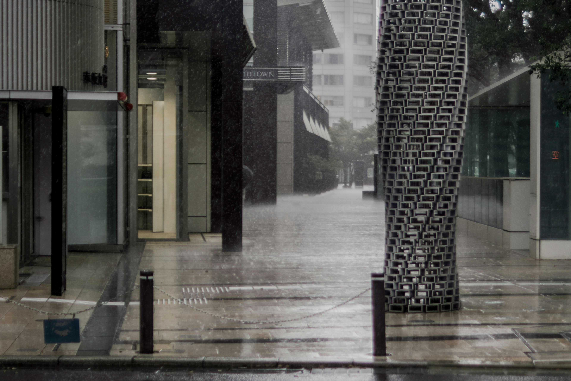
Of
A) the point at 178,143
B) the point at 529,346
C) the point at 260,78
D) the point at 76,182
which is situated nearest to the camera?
the point at 529,346

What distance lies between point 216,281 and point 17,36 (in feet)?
16.2

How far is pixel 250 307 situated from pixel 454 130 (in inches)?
131

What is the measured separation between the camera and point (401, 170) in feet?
50.7

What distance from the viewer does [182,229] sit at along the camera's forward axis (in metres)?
29.6

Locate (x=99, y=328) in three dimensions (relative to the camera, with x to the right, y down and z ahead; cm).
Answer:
(-200, 148, 1373)

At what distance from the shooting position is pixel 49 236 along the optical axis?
23156 mm

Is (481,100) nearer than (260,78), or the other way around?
(481,100)

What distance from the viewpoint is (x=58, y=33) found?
20.5 metres

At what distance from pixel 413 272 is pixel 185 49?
1648cm

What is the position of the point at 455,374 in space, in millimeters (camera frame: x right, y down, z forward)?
(1482, 1604, 11117)

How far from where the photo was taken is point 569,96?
70.8ft

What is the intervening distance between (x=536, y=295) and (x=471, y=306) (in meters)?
1.72

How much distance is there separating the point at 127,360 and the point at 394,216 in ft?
16.9

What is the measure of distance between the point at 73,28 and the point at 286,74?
1505 inches

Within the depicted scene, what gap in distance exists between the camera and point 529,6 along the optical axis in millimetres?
30453

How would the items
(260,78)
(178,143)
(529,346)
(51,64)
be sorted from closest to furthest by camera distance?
(529,346) → (51,64) → (178,143) → (260,78)

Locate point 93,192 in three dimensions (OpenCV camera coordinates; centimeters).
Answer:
(-377, 4, 2502)

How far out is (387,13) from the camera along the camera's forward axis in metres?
15.6

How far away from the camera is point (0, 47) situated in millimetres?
19797

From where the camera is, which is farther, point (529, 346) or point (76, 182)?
point (76, 182)

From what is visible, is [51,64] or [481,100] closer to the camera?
[51,64]

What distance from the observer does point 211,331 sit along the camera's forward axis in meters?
13.4
